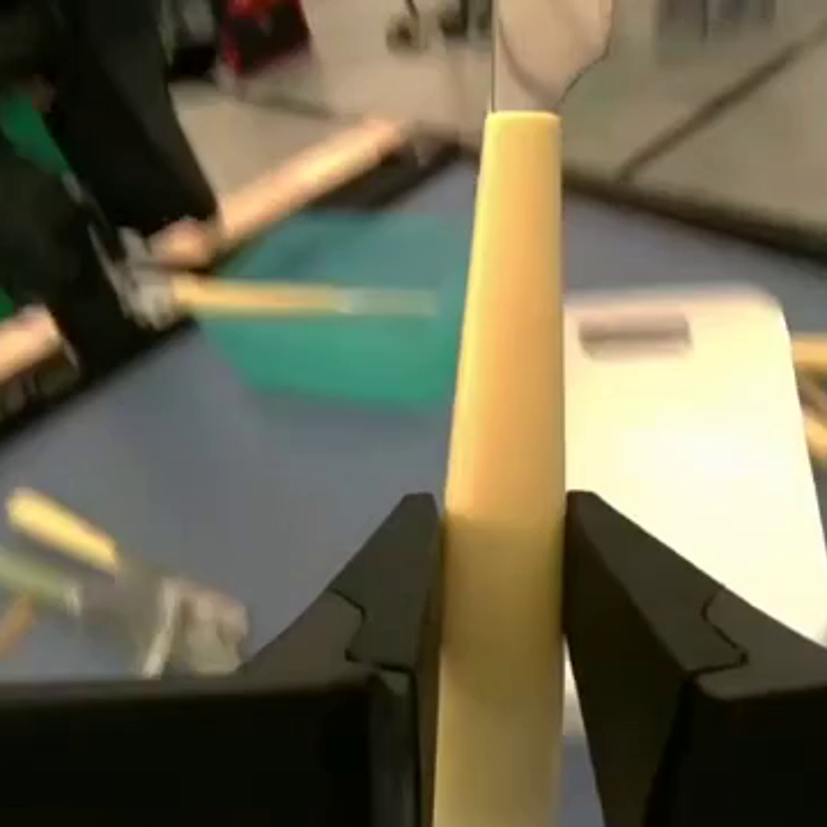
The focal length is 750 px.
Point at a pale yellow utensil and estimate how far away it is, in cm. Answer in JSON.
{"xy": [501, 345], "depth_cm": 10.5}
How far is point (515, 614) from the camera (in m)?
0.099
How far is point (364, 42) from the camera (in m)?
4.165
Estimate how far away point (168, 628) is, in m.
0.400
